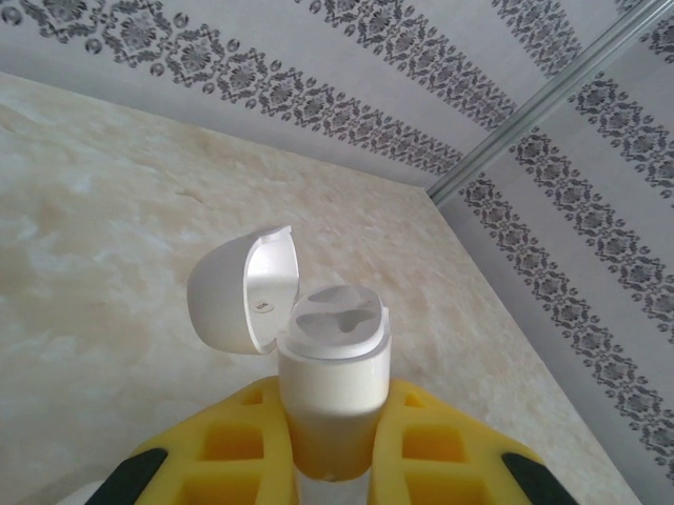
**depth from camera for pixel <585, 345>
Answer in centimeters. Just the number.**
75.6

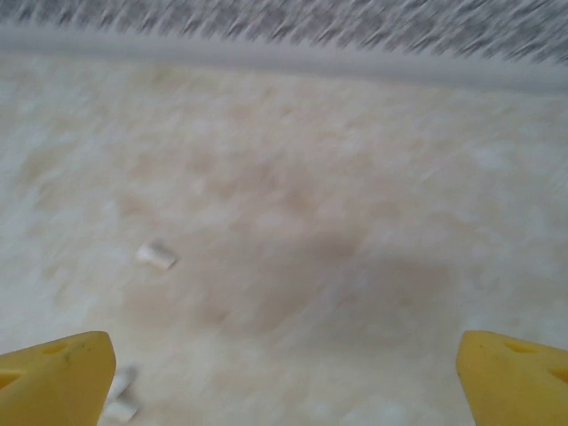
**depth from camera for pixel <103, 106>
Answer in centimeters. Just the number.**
43.0

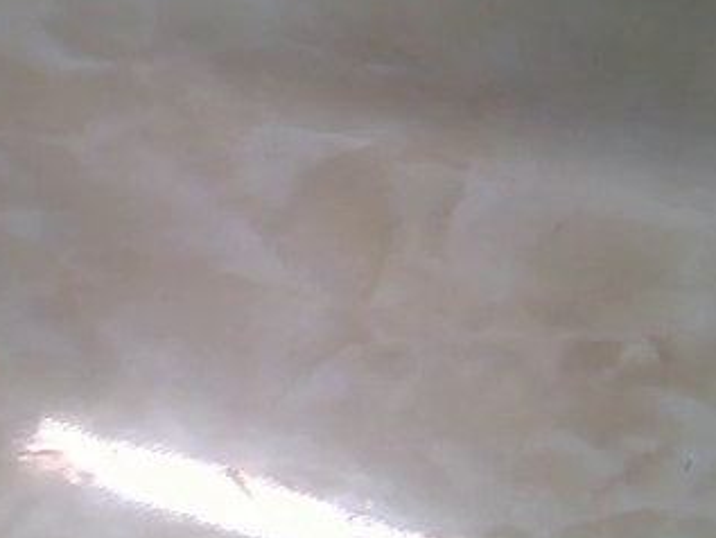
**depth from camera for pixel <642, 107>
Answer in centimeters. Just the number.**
15.1

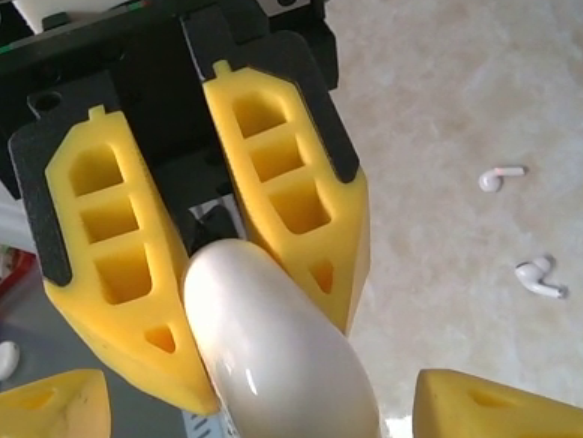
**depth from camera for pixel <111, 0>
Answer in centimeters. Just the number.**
14.2

